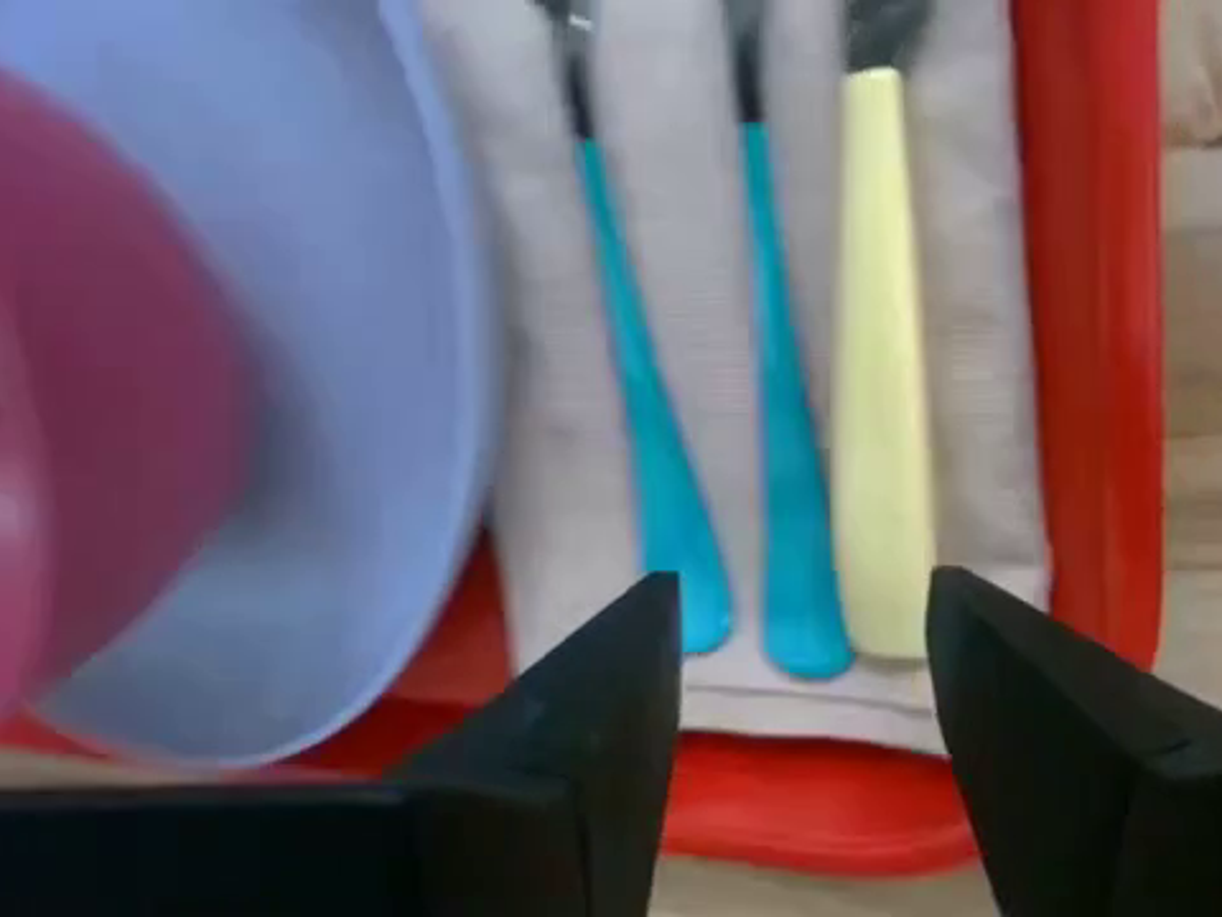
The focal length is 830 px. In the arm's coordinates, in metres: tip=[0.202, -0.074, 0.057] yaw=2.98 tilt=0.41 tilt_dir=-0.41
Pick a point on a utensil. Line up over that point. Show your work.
Utensil: at (879, 385)
Going straight down, the gripper lands at: (895, 489)
Offset right in the image: about -0.003 m
Offset up in the image: about 0.021 m
Image right, in the arm's axes = (cos(yaw), sin(yaw)) = (cos(2.98), sin(2.98)) = (-0.987, 0.161)
Image up, in the arm's axes = (-sin(yaw), cos(yaw)) = (-0.161, -0.987)
Move = offset right * image right + offset up * image up = -0.003 * (-0.987, 0.161) + 0.021 * (-0.161, -0.987) = (0.000, -0.021) m
Goal = tip + move = (0.202, -0.074) + (0.000, -0.021) = (0.202, -0.095) m
Distance to move = sqrt(0.000^2 + (-0.021)^2) = 0.021 m
Already lined up (within 0.02 m)? 0.021 >= 0.02, so no
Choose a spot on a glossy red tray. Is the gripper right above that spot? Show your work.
Glossy red tray: at (823, 806)
Going straight down, the gripper lands at: (895, 489)
Offset right in the image: about -0.010 m
Offset up in the image: about -0.070 m
Image right, in the arm's axes = (cos(yaw), sin(yaw)) = (cos(2.98), sin(2.98)) = (-0.987, 0.161)
Image up, in the arm's axes = (-sin(yaw), cos(yaw)) = (-0.161, -0.987)
Move = offset right * image right + offset up * image up = -0.010 * (-0.987, 0.161) + (-0.070) * (-0.161, -0.987) = (0.021, 0.067) m
Goal = tip + move = (0.202, -0.074) + (0.021, 0.067) = (0.223, -0.007) m
Distance to move = sqrt(0.021^2 + 0.067^2) = 0.070 m
Lined up (within 0.02 m)? 0.070 >= 0.02, so no
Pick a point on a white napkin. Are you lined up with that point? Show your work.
White napkin: at (665, 113)
Going straight down, the gripper lands at: (895, 489)
Offset right in the image: about -0.049 m
Offset up in the image: about 0.071 m
Image right, in the arm's axes = (cos(yaw), sin(yaw)) = (cos(2.98), sin(2.98)) = (-0.987, 0.161)
Image up, in the arm's axes = (-sin(yaw), cos(yaw)) = (-0.161, -0.987)
Move = offset right * image right + offset up * image up = -0.049 * (-0.987, 0.161) + 0.071 * (-0.161, -0.987) = (0.037, -0.078) m
Goal = tip + move = (0.202, -0.074) + (0.037, -0.078) = (0.239, -0.152) m
Distance to move = sqrt(0.037^2 + (-0.078)^2) = 0.086 m
Lined up (within 0.02 m)? 0.086 >= 0.02, so no
